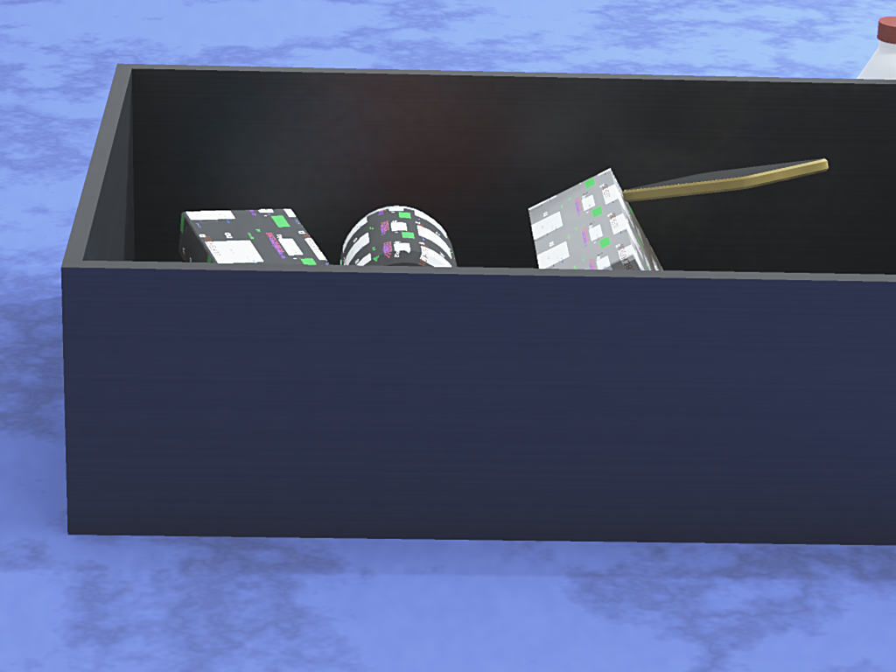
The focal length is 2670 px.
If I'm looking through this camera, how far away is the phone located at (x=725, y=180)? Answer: 5.7 feet
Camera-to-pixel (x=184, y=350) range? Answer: 5.1 feet
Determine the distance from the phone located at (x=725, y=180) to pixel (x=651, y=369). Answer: 0.8 feet
